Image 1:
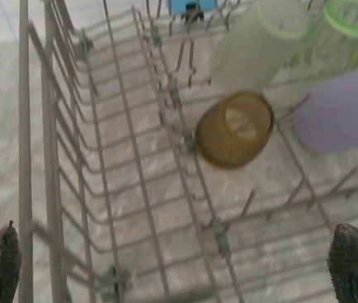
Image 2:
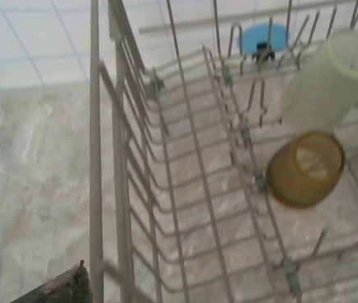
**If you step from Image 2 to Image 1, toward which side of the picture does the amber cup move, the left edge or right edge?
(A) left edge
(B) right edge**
(A) left edge

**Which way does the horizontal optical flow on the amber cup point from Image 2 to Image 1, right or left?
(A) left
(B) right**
(A) left

